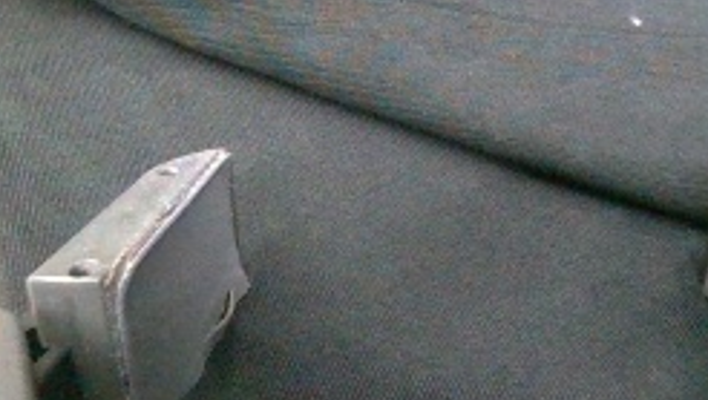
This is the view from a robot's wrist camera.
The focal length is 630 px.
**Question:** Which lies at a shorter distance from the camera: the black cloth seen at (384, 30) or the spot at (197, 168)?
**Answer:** the spot at (197, 168)

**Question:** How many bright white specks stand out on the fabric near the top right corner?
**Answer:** There is one bright white speck there.

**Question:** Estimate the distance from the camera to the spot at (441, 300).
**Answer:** about 11.4 cm

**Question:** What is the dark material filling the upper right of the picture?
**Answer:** Dark grey fabric

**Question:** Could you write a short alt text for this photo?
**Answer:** A grey gripper finger with a flat pad reaches in from the lower left over dark, textured fabric.

